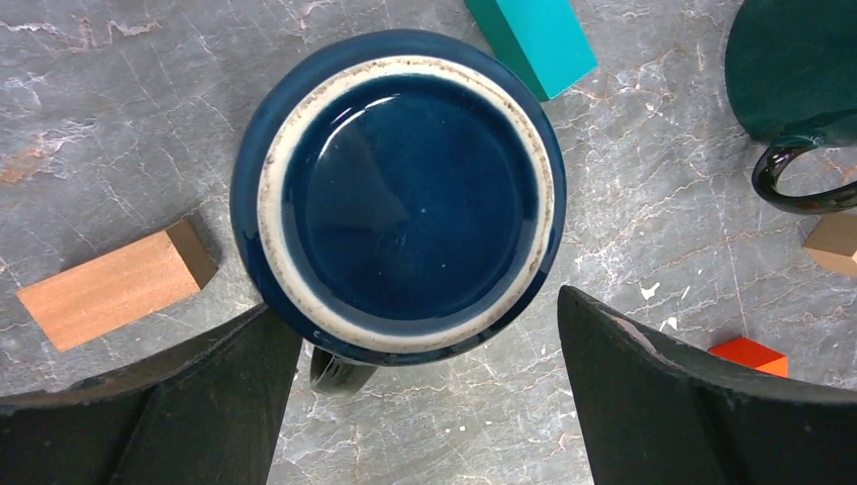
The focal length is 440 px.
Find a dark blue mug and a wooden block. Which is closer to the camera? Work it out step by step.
Dark blue mug: pixel (397, 202), depth ~ 10.3 cm
Wooden block: pixel (132, 282), depth ~ 14.6 cm
Comparison: 10.3 < 14.6
Closer to the camera: dark blue mug
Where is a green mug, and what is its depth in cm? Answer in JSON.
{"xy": [792, 35], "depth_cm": 17.7}
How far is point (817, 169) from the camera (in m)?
0.232
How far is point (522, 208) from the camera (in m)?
0.108
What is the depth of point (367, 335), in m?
0.104
